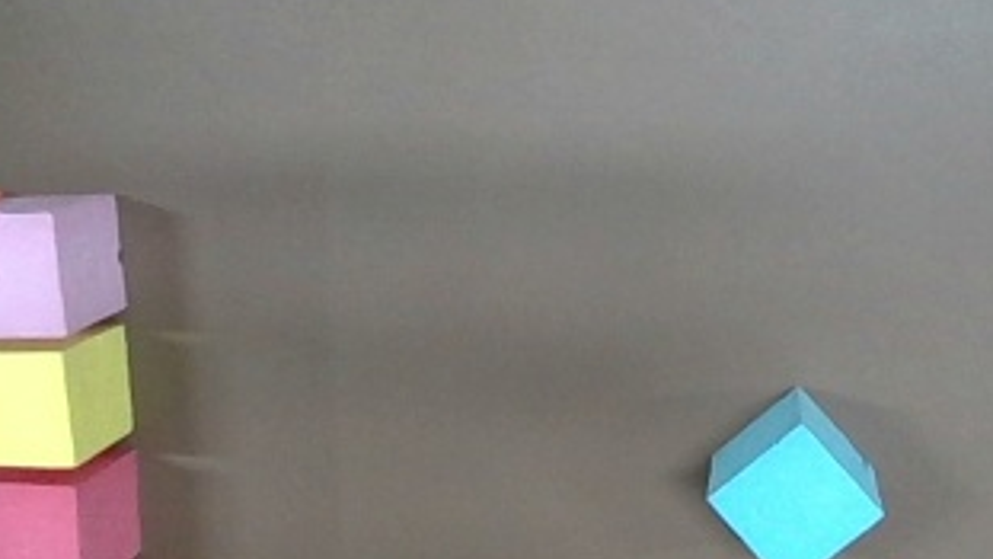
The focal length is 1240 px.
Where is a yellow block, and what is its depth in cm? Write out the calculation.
Pixel: (33, 404)
Edge pixels: (36, 344), (49, 468)
Apparent size = √((49 − 36)² + (468 − 344)²) = 125 px
True size ≈ 6.2 cm
Depth = focal length × true size ÷ apparent size = 1240 × 6.2 ÷ 125 = 61.5 cm
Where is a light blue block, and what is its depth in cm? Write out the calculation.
Pixel: (793, 483)
Edge pixels: (742, 536), (850, 441)
Apparent size = √((850 − 742)² + (536 − 441)²) = 144 px
True size ≈ 6.9 cm
Depth = focal length × true size ÷ apparent size = 1240 × 6.9 ÷ 144 = 59.4 cm
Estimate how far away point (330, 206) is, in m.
0.63
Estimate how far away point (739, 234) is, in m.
0.61
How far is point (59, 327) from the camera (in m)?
0.60
